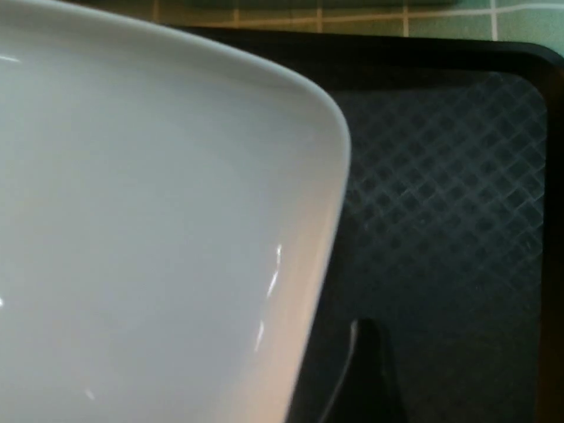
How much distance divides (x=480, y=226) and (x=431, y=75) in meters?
0.086

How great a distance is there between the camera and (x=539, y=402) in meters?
0.252

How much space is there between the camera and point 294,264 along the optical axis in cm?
28.8

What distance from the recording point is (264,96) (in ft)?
0.969

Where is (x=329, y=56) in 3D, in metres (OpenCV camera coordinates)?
(0.026, -0.085, 0.293)

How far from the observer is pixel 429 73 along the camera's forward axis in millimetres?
287

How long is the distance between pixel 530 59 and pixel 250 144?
15.5 centimetres

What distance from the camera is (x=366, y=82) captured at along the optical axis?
0.292 metres

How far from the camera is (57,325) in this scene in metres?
0.287

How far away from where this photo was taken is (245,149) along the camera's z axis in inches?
11.65

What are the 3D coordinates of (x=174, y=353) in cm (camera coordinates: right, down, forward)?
(-5.6, 7.4, 28.1)

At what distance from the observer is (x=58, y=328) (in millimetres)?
286

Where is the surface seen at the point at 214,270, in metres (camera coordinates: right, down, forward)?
(-0.036, 0.032, 0.288)

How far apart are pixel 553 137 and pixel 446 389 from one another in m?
0.141

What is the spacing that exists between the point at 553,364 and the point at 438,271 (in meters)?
0.069

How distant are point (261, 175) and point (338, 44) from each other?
82 millimetres

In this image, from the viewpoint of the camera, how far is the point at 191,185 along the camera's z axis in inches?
11.60

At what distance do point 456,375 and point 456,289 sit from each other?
42 millimetres
